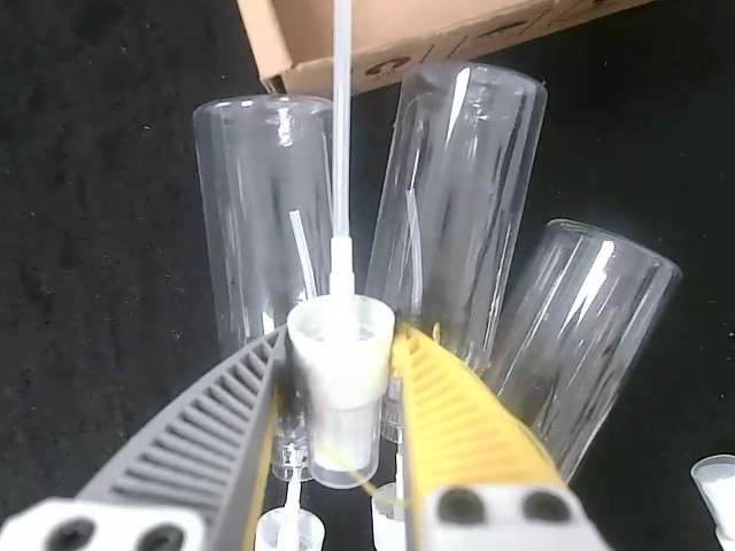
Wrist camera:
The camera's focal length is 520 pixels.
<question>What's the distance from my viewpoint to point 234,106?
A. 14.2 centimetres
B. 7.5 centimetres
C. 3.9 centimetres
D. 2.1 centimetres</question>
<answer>A</answer>
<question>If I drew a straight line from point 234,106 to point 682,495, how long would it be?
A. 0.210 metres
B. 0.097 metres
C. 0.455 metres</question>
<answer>A</answer>
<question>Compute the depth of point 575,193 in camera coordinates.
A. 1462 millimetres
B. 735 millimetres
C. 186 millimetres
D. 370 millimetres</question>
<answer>C</answer>
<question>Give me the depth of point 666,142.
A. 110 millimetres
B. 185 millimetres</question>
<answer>B</answer>
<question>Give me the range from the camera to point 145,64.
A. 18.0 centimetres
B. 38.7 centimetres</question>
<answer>A</answer>
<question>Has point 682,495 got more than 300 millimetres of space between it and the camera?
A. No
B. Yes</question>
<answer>A</answer>
